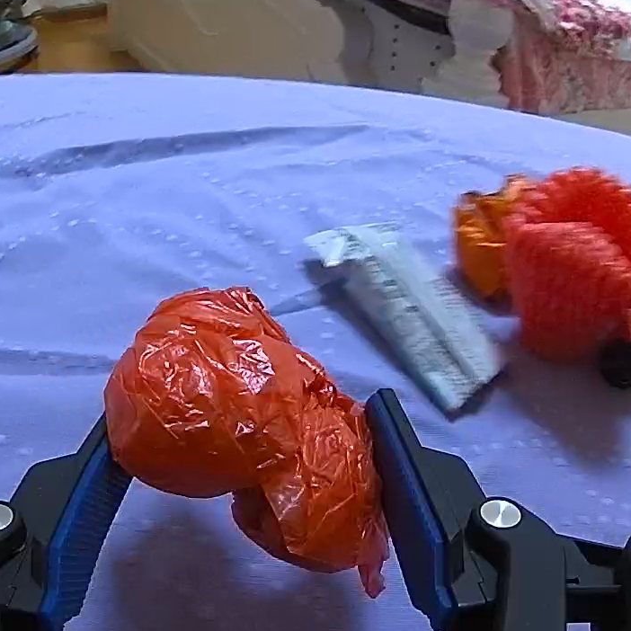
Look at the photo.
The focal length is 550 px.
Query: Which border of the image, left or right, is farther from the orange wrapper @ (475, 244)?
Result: Left
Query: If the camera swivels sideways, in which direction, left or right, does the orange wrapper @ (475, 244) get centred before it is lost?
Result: Right
